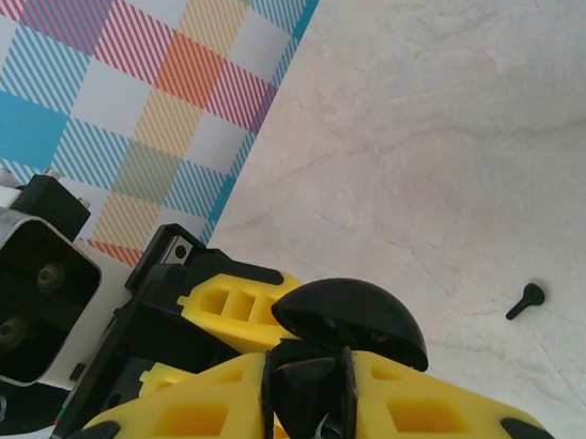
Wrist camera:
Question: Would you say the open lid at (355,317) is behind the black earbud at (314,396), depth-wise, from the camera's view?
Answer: Yep.

